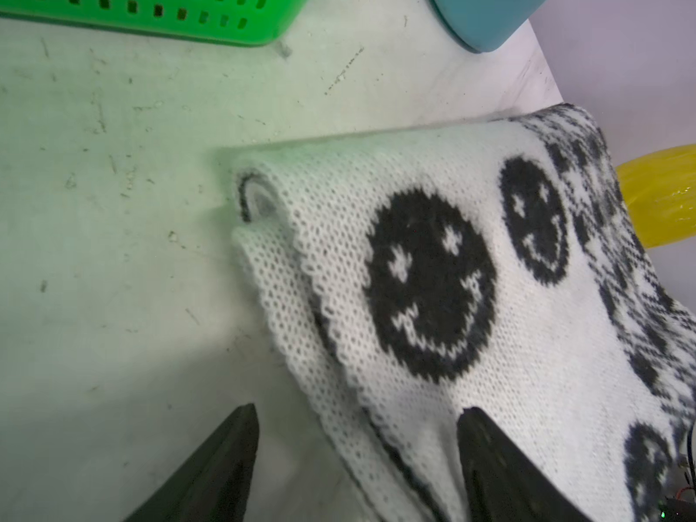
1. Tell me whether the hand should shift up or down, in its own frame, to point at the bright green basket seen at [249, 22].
Up.
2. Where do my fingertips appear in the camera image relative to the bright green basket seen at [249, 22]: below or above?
Below.
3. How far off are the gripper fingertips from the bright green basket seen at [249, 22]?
~157 mm.
